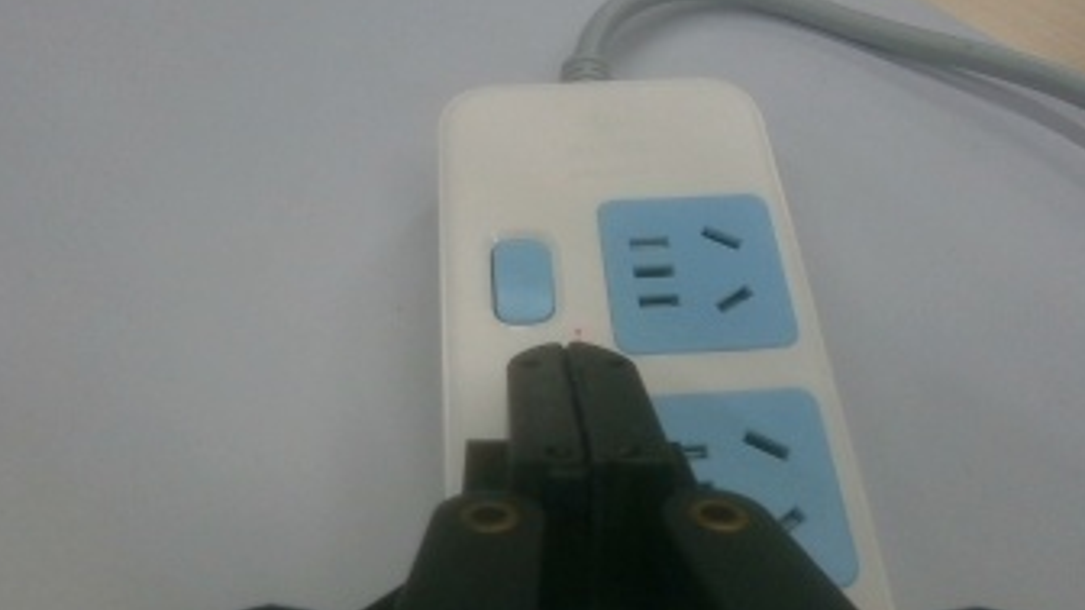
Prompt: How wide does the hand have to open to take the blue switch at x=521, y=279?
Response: 1.2 cm.

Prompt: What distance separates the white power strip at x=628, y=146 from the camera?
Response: 14.8 cm.

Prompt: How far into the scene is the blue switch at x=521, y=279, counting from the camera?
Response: 13.5 cm.

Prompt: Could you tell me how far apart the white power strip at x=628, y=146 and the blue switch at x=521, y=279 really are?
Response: 3.9 cm.

